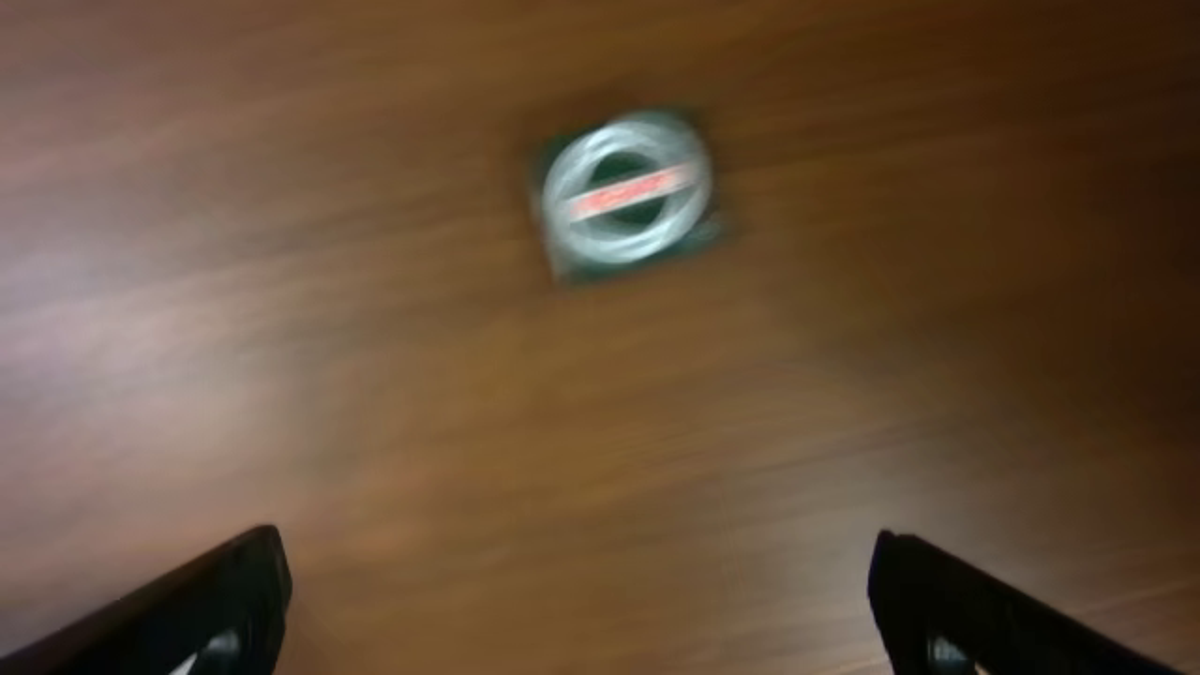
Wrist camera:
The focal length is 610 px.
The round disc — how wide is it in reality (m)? 0.057 m.
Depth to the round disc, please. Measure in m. 0.256 m.
